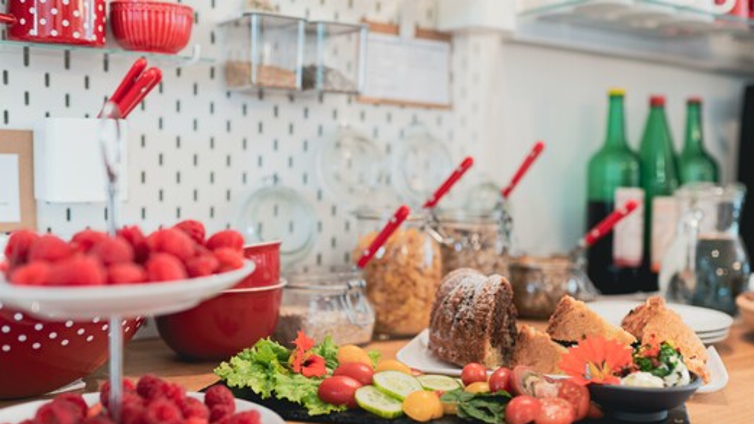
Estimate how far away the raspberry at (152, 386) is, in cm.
89.7
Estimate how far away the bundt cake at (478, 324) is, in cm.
126.4
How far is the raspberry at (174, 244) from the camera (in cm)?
78.1
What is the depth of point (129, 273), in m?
0.728
